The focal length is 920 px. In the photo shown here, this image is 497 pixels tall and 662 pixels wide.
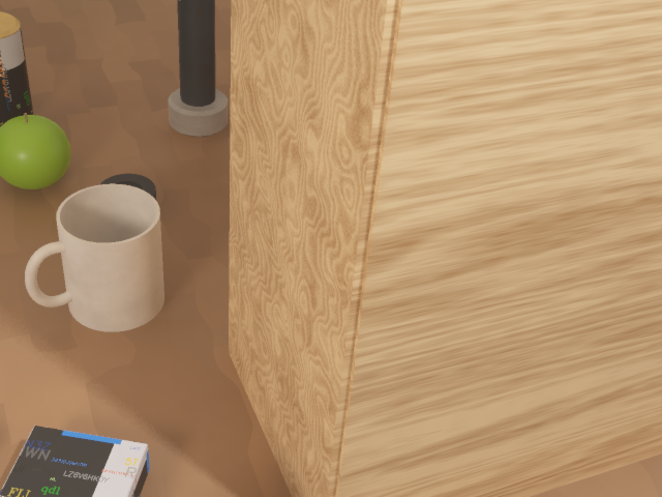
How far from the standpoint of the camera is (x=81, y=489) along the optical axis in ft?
2.18

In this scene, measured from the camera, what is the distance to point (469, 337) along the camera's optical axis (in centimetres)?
56.7

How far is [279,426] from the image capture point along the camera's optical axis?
0.71 meters

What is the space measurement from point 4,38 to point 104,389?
445 millimetres

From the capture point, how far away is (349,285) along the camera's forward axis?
0.51 meters

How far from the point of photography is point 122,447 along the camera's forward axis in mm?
696

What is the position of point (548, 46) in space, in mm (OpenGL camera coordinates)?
(106, 98, -446)

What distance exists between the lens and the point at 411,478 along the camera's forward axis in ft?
2.11

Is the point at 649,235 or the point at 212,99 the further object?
the point at 212,99

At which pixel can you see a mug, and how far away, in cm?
(109, 269), 78.8 cm

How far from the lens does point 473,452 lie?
2.144 ft

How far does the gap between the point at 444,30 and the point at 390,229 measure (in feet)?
0.37

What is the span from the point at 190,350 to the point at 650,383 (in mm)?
388

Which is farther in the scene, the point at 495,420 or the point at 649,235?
the point at 495,420

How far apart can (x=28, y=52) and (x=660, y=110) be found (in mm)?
942

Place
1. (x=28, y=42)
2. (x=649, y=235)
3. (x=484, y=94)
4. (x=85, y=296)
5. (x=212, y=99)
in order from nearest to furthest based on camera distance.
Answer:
(x=484, y=94)
(x=649, y=235)
(x=85, y=296)
(x=212, y=99)
(x=28, y=42)

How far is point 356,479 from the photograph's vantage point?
2.023ft

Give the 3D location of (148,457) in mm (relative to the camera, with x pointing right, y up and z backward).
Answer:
(-141, -160, -710)
